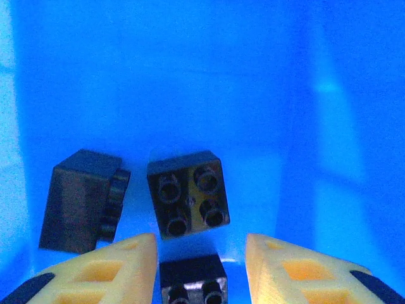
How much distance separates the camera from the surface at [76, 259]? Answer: It's 7.0 cm away.
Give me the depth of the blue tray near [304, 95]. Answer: Its depth is about 11.9 cm.
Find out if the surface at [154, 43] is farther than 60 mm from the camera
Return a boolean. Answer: True
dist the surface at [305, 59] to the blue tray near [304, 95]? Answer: 1.6 cm or so.
